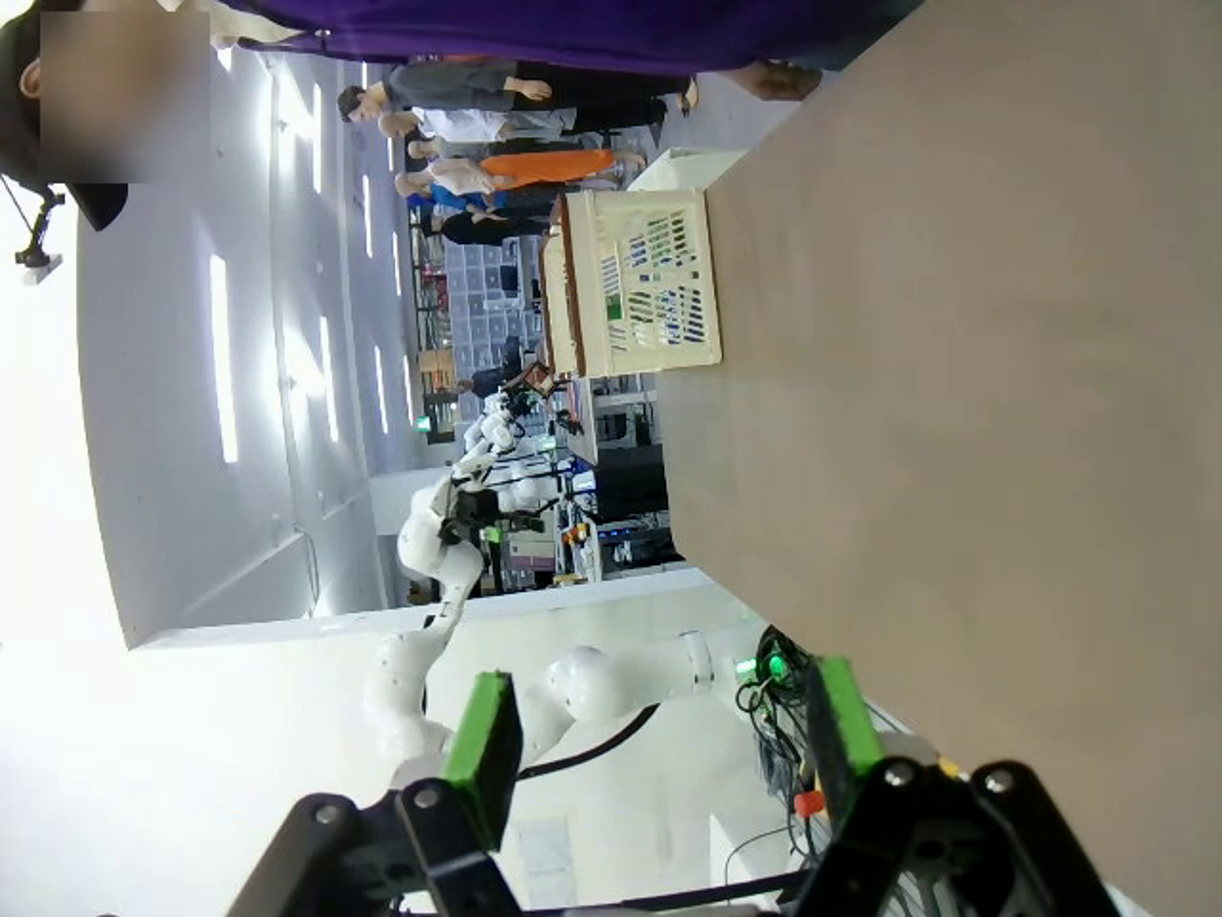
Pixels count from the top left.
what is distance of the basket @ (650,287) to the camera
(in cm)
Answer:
86.0 cm
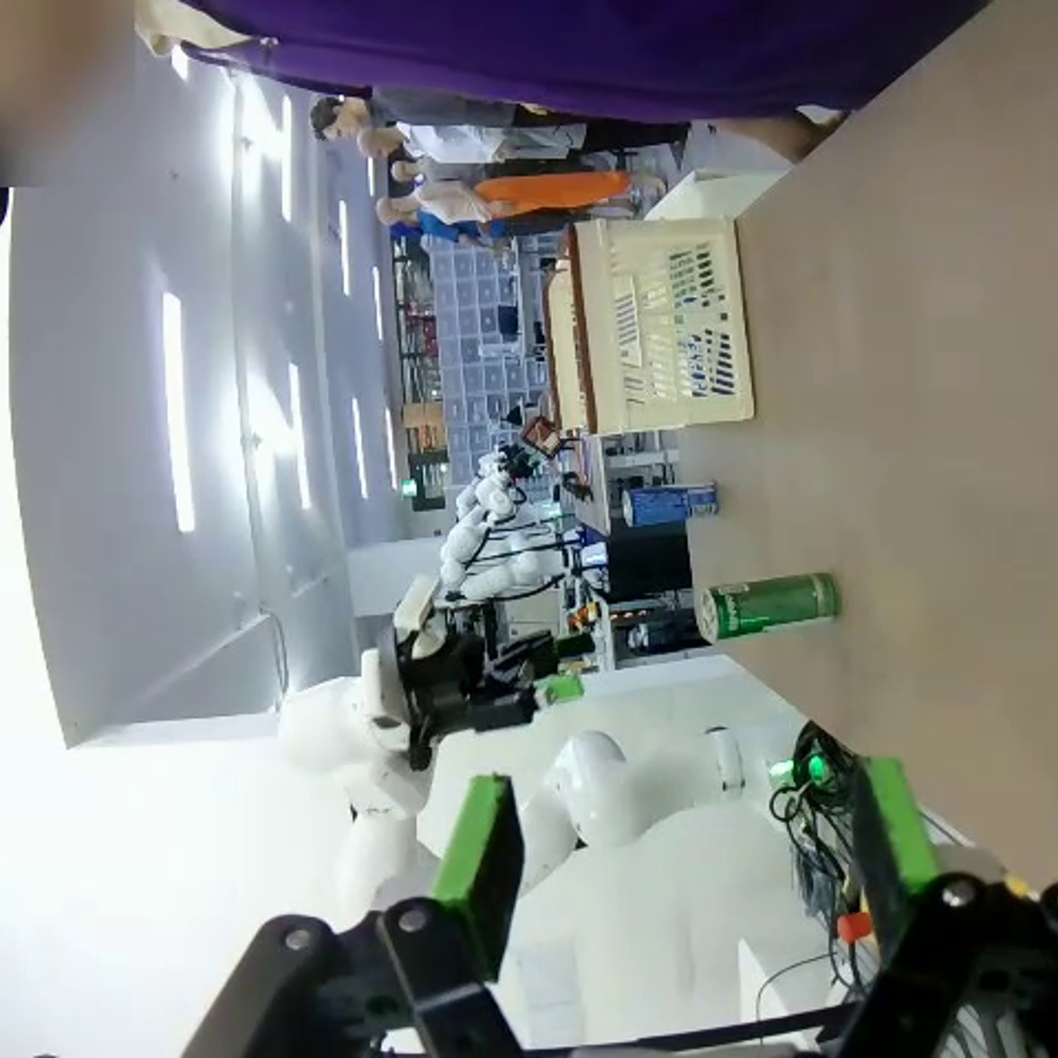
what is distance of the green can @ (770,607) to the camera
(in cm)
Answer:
70.5 cm
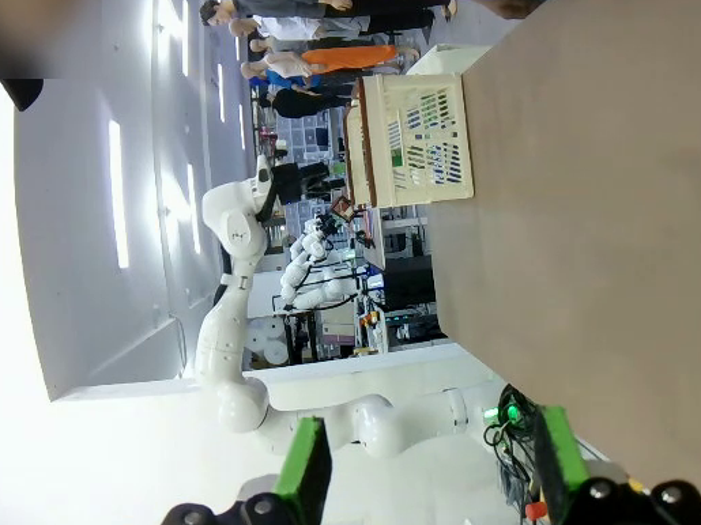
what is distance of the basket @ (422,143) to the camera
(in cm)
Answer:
86.0 cm
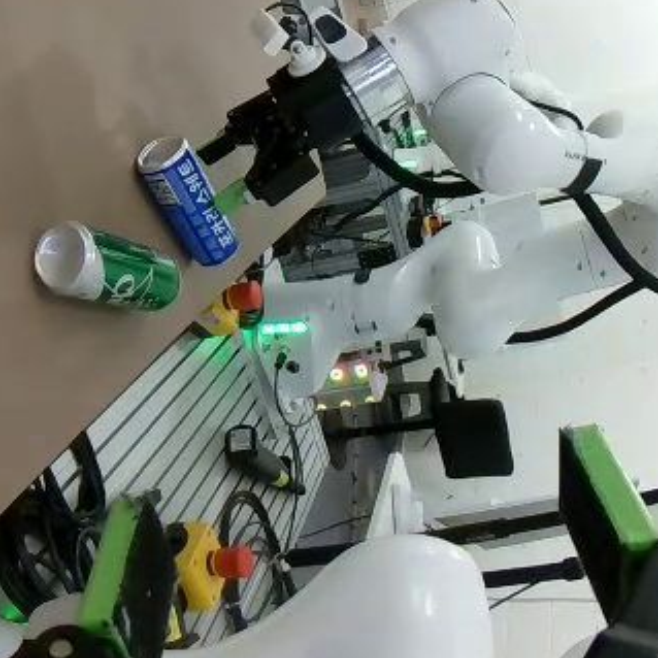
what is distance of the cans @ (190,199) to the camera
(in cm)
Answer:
68.4 cm
